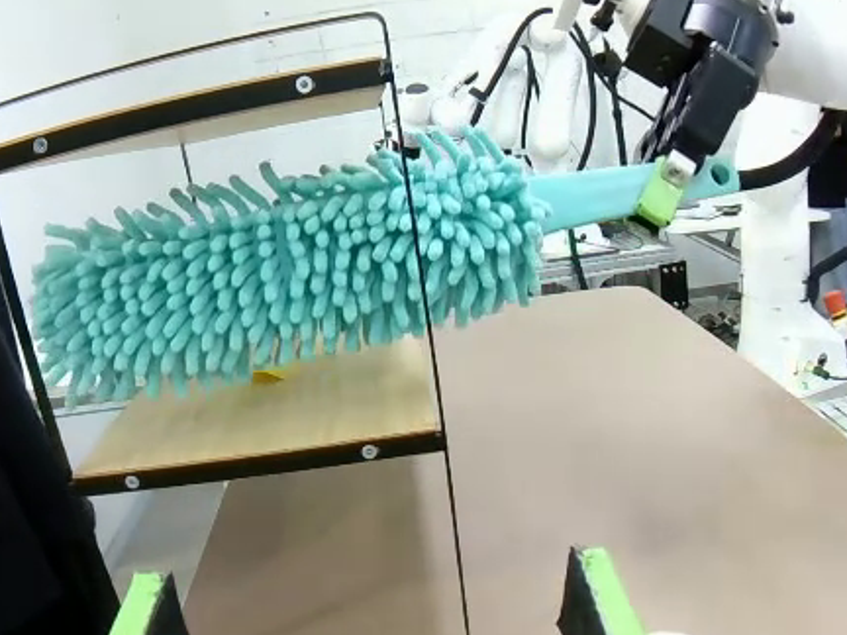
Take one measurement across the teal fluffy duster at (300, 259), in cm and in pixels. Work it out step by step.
Actual size ≈ 27.4 cm
Edge pixels: (34, 327), (536, 200)
Size in the image = √((536 − 34)² + (327 − 200)²) = 518 px
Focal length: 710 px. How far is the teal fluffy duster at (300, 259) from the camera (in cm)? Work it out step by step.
Distance from the camera = focal length × actual size ÷ size in the image = 710 × 27.4 ÷ 518 = 37.6 cm
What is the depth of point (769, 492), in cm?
48.8
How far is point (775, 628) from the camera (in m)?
0.355
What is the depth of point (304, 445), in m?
0.356
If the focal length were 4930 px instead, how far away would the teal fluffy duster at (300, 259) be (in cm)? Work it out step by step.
Distance from the camera = focal length × actual size ÷ size in the image = 4930 × 27.4 ÷ 518 = 260.8 cm
